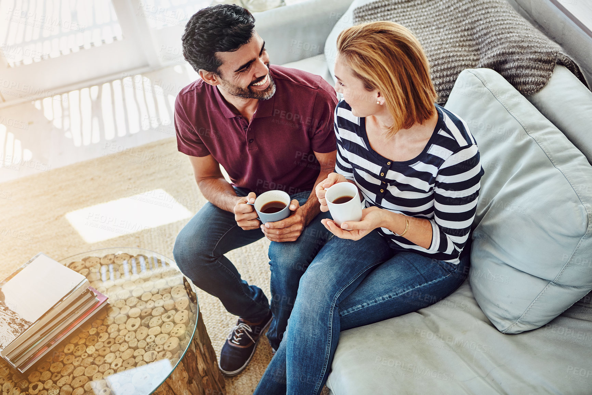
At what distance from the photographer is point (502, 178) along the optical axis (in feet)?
3.78

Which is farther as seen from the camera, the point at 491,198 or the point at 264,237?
the point at 264,237

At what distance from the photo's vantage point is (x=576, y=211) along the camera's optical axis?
3.04 feet

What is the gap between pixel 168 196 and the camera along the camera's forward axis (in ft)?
7.53

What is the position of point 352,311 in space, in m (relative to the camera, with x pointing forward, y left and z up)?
(1.17, -0.16, -0.32)

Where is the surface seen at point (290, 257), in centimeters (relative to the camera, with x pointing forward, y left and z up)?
(132, 2, -19)

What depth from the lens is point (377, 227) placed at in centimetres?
125

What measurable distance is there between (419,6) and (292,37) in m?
0.64

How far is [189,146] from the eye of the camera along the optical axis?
1487mm

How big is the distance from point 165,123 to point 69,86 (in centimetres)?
106

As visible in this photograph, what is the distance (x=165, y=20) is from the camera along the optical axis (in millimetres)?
3211

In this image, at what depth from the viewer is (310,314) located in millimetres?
1120

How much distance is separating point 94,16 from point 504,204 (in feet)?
10.5

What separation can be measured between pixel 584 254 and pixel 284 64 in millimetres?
1639

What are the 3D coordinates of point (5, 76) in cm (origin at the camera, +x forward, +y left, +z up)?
(316, 221, 92)

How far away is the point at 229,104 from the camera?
1399 millimetres

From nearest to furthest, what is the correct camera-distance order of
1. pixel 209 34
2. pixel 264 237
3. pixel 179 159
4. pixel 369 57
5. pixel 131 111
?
1. pixel 369 57
2. pixel 209 34
3. pixel 264 237
4. pixel 179 159
5. pixel 131 111

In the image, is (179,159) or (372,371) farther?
(179,159)

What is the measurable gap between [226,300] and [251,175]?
470 millimetres

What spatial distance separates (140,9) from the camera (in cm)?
306

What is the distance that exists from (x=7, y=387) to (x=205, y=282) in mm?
618

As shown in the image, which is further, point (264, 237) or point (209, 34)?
point (264, 237)

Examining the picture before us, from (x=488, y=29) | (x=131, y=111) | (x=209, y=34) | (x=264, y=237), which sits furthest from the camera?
(x=131, y=111)
